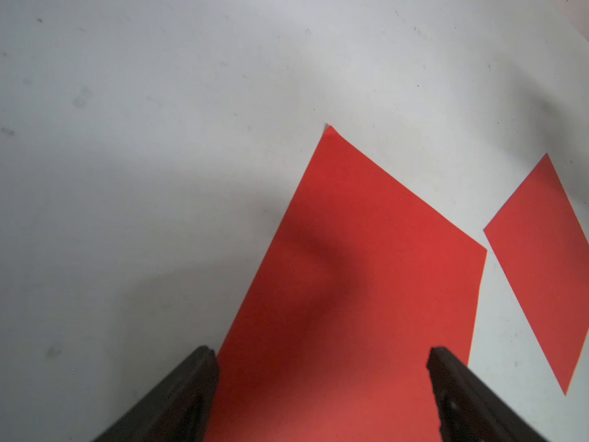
Question: In order to align with the red paper at (534, 233), should the arm translate left or right? Reply in plain English.
Answer: Pretty sure it's right.

Question: I'd like the distance from the camera to the red paper at (534, 233). In m, please. Reply in plain English.
Answer: Looks like 0.211 metres.

